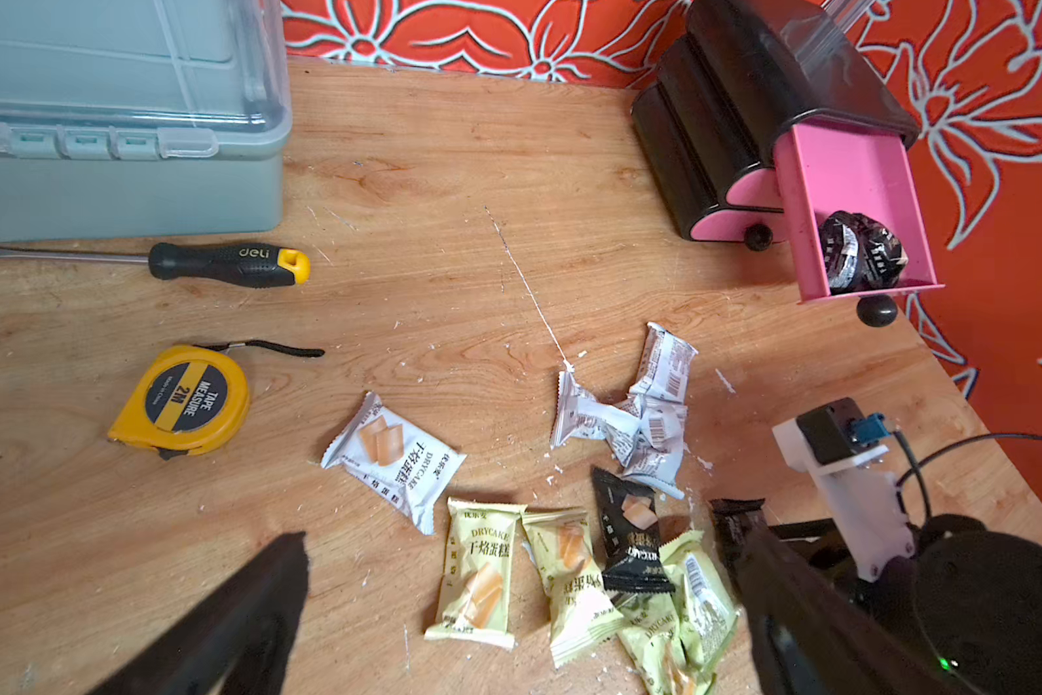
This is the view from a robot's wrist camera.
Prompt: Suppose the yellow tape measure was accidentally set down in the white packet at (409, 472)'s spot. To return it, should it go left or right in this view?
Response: left

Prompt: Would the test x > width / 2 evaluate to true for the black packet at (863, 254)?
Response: yes

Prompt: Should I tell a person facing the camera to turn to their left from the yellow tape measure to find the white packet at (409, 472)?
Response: yes

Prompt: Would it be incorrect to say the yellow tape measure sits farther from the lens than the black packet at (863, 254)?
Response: yes

